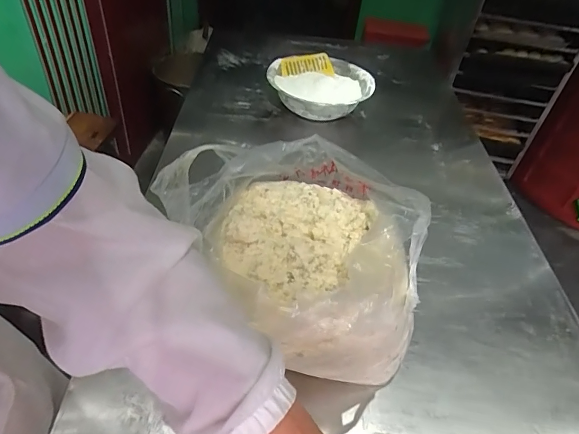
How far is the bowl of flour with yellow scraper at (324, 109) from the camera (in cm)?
116.5
